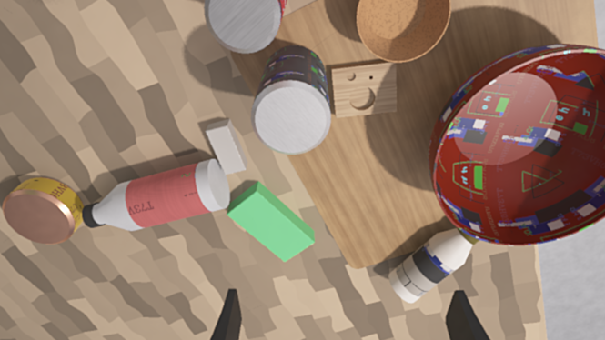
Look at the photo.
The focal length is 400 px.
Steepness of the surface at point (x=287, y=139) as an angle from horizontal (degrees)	0
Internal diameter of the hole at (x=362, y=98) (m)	0.03
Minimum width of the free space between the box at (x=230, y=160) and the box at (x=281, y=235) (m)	0.03
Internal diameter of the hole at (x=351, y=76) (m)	0.01
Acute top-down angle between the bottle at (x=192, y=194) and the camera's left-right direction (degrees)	17
